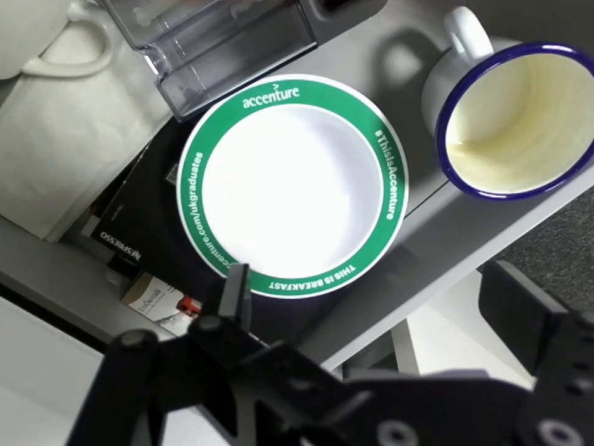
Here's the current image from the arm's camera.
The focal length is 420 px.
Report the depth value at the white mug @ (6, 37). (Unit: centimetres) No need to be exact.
26 centimetres

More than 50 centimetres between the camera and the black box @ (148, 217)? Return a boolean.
false

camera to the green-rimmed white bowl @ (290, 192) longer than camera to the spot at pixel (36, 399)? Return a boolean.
true

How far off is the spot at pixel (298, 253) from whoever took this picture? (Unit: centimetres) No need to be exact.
33 centimetres

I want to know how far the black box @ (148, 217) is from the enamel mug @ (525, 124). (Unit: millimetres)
294 millimetres

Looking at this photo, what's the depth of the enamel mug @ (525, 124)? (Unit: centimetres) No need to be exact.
31 centimetres

